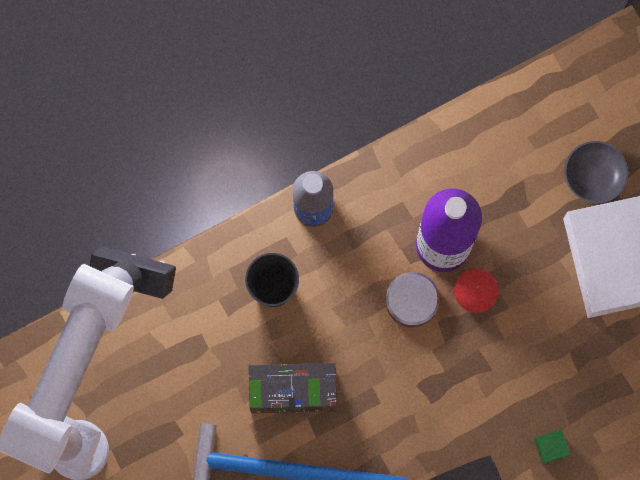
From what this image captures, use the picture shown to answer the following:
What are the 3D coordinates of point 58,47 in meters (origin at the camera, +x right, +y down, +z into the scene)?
(-0.552, -0.406, 4.214)

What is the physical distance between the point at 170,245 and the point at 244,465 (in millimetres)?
1092

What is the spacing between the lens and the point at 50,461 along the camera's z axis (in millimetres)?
2672

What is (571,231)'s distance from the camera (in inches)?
124.40

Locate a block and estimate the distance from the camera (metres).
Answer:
(552, 446), 3.106 metres

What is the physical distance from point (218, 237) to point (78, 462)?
45.7 cm

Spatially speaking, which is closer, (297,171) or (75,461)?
(75,461)

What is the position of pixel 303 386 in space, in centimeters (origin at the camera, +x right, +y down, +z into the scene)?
(-2.5, 22.6, 308.6)

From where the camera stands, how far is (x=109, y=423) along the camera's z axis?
3155 millimetres

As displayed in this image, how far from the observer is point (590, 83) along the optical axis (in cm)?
325.4

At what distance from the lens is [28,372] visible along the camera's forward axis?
3170 mm

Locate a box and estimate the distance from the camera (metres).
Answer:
(292,388), 3.085 metres

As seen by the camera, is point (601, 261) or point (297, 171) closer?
point (601, 261)

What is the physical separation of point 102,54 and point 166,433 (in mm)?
1286

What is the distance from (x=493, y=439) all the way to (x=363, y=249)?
366 millimetres

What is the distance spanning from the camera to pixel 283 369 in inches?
121.68

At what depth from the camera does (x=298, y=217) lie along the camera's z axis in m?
3.19

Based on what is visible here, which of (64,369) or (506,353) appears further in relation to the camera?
(506,353)

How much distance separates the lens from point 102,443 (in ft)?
10.22
